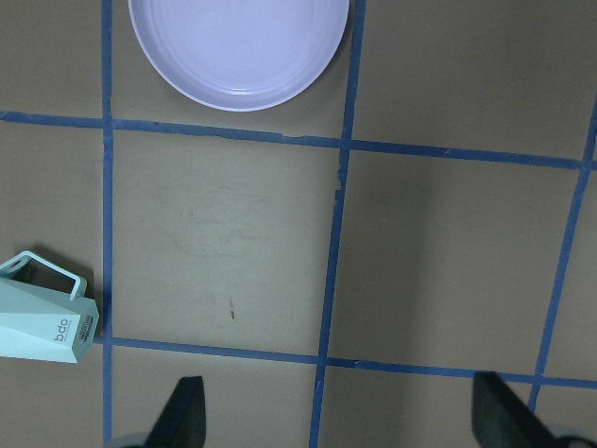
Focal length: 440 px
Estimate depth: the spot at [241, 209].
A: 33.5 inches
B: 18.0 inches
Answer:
B
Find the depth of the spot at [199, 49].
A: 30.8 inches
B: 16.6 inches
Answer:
B
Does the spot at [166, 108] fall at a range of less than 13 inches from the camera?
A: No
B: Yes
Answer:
A
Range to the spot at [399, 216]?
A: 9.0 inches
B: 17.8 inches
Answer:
B
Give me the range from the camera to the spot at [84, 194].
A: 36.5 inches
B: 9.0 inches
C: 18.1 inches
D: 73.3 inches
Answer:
C
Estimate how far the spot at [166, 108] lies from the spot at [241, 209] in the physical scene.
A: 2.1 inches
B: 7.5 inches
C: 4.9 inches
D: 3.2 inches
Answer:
C
